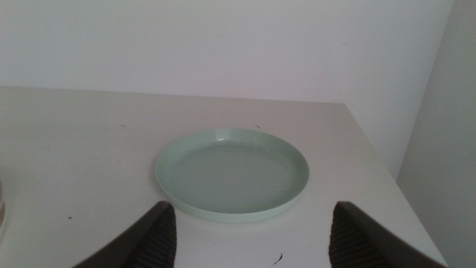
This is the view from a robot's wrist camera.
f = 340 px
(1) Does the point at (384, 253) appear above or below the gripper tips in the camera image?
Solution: below
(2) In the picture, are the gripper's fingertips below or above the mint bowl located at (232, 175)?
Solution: below
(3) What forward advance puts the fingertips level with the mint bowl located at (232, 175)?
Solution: ~278 mm
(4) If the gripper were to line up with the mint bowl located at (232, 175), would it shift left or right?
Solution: left
